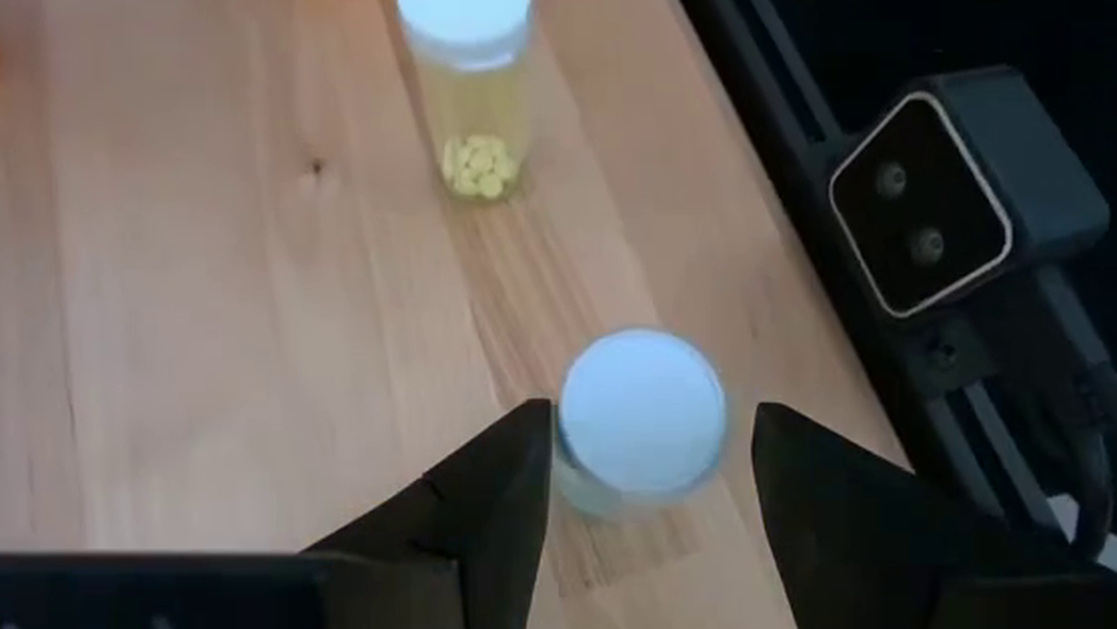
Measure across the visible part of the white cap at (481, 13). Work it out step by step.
Real span ≈ 2.5 cm
Opposite edges: (401, 13), (529, 13)
Apparent span = 529 - 401 = 128 px
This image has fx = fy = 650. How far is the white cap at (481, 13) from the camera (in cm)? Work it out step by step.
Distance = focal length · real span / apparent span = 650 · 2.5 / 128 = 12.7 cm
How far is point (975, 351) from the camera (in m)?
0.168
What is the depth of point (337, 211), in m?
0.176
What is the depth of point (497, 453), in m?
0.084
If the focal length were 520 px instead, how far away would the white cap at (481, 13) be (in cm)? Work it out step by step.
Distance = focal length · real span / apparent span = 520 · 2.5 / 128 = 10.2 cm
